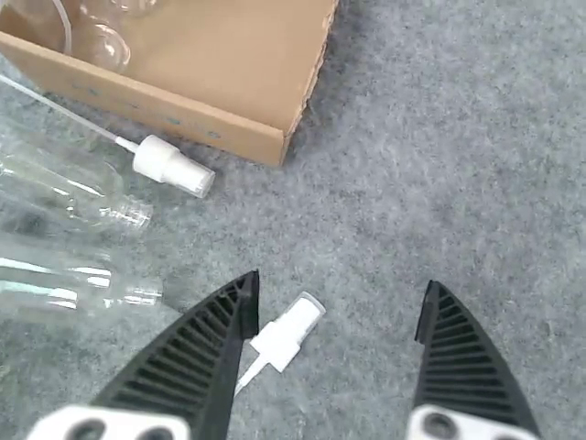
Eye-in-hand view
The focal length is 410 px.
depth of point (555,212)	10 inches
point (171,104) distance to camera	8 inches
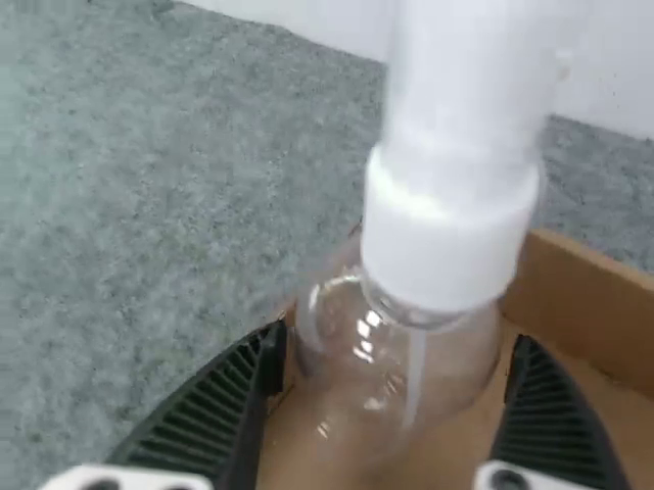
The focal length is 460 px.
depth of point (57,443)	8 inches
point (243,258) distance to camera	11 inches
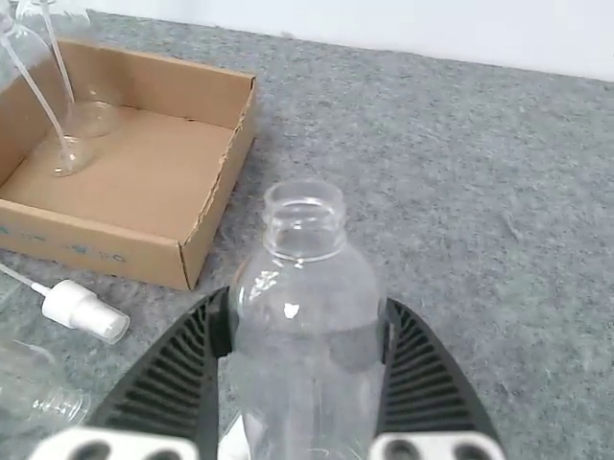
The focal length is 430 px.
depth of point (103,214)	11 inches
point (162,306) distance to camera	10 inches
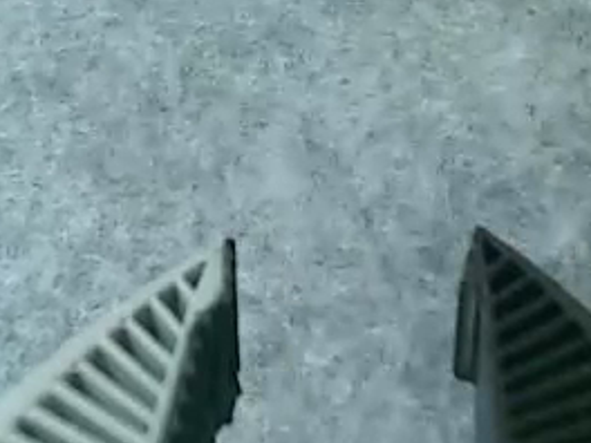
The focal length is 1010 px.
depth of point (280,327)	9 inches
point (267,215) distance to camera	9 inches
